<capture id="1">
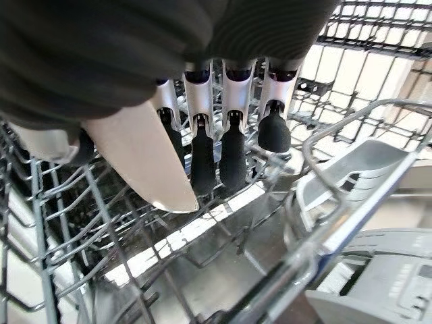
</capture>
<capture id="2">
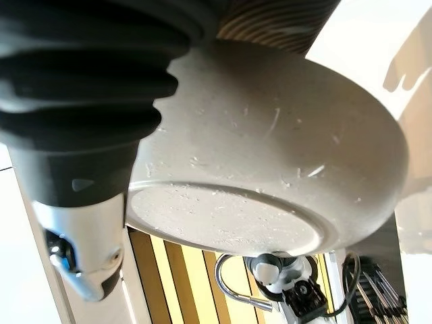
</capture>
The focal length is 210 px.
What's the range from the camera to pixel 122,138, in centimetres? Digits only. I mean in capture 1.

7.7

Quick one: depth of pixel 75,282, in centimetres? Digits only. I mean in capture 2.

9.3

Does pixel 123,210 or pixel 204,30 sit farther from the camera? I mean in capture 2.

pixel 123,210

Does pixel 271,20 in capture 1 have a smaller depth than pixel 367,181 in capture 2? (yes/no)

Yes.

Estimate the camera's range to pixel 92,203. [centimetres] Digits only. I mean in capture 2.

7.1

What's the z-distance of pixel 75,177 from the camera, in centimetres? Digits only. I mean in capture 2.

6.1

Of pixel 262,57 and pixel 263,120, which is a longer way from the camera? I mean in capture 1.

pixel 263,120

